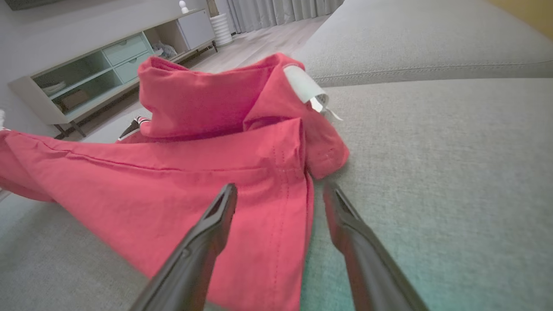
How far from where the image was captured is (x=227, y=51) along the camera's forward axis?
2661 millimetres

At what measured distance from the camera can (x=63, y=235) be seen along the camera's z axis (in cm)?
20.4

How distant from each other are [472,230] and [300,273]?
3.76 inches

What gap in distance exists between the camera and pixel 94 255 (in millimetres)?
174

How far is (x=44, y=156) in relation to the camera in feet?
0.57

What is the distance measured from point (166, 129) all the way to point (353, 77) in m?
0.39

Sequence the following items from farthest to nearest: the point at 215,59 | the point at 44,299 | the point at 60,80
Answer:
1. the point at 215,59
2. the point at 60,80
3. the point at 44,299

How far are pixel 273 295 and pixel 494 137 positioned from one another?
0.19m

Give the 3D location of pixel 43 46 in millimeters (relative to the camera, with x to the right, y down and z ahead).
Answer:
(-1794, -979, 1519)

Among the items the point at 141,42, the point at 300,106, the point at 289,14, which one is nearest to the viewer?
the point at 300,106

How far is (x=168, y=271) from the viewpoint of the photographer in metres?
0.07

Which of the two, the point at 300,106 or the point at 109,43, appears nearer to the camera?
the point at 300,106

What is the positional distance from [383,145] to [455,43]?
1.239 feet

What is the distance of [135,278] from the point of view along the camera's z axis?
147mm

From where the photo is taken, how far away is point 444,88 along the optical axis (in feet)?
0.76

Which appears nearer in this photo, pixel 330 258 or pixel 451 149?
pixel 330 258

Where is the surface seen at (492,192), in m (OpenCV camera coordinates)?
(0.129, 0.012, 0.123)

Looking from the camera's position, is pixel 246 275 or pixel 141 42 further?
pixel 141 42

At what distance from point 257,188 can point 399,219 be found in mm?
88

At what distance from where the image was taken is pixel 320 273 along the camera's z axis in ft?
0.38

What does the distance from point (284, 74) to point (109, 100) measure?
2.65 m

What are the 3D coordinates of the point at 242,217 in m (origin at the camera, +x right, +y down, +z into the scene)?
(-0.021, 0.028, 0.133)

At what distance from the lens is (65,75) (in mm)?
1618
